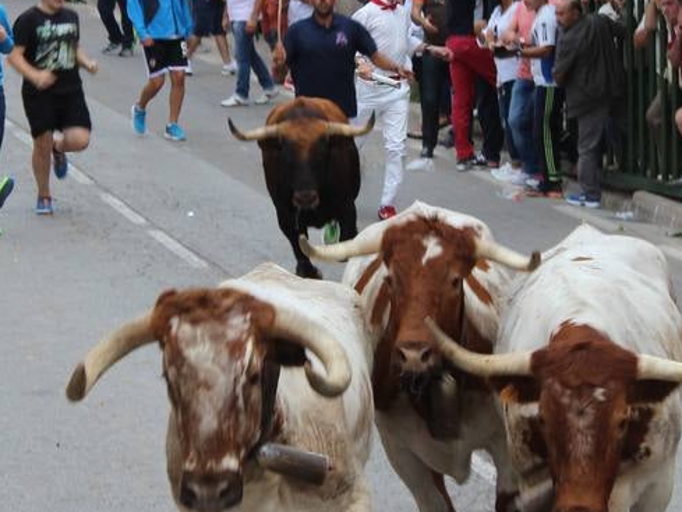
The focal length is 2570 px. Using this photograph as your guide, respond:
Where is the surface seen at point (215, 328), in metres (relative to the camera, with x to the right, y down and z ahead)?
(-0.40, 0.23, 8.10)

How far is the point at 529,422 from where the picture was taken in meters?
8.57

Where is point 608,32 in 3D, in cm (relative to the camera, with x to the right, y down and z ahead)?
(206, -172, 1979)

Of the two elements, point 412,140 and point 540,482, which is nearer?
point 540,482

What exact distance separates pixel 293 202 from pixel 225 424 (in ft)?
22.8

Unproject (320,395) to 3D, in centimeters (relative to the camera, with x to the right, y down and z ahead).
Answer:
(-7, 45, 840)

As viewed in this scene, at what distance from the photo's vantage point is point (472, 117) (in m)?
22.3

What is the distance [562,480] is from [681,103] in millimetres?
11901

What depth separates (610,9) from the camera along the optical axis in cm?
2030

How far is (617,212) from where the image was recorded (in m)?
20.1

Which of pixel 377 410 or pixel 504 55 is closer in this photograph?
pixel 377 410

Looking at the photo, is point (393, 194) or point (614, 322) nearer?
point (614, 322)

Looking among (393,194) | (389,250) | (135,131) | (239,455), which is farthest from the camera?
(135,131)

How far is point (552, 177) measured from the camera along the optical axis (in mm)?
20644

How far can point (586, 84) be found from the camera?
64.7 feet

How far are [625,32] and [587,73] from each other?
2.26 ft

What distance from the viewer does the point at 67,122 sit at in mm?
19056

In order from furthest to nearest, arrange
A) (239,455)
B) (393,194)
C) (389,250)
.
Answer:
(393,194) → (389,250) → (239,455)

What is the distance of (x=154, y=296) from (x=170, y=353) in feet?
26.4

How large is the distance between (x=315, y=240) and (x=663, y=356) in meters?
7.38

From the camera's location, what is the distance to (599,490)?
26.9 feet

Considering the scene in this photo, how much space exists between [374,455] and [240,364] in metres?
4.39

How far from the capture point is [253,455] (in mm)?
8156
